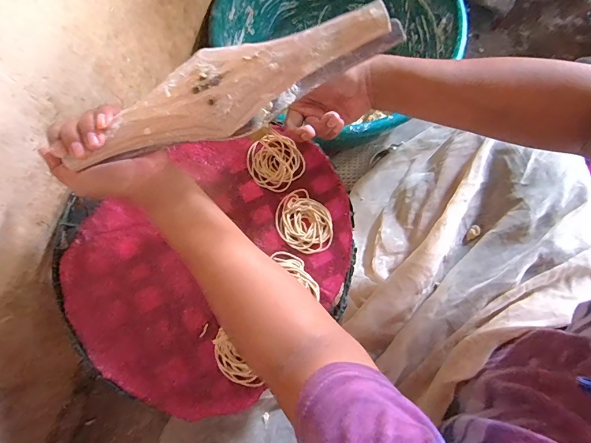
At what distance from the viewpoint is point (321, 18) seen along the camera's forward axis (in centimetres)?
87.7

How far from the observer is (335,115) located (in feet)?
1.279

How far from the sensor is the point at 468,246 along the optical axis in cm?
52.6

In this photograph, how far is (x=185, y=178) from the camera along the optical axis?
37.2 cm

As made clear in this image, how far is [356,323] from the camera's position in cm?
50.6

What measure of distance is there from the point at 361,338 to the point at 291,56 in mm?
381

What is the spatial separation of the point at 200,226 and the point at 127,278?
154 mm

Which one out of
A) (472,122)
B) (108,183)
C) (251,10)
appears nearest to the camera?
(108,183)

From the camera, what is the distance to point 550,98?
1.128 feet

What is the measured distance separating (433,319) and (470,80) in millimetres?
293

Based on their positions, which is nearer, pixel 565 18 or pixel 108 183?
pixel 108 183

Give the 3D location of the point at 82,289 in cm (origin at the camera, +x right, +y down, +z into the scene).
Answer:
(-24.9, 7.9, 43.1)

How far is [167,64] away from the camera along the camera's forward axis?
601mm

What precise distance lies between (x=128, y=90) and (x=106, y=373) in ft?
1.245

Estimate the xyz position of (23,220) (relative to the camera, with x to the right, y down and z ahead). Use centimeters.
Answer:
(-31.3, -0.1, 42.5)

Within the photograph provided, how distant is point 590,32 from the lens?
828mm

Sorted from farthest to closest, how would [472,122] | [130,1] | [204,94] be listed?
[130,1]
[472,122]
[204,94]

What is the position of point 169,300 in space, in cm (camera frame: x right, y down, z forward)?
(-14.8, 9.4, 43.4)

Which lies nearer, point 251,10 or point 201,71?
point 201,71

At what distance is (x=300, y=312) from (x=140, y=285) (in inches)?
8.42

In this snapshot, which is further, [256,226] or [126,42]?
[126,42]

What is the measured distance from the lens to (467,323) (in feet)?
1.497

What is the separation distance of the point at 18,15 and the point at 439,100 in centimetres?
42.4
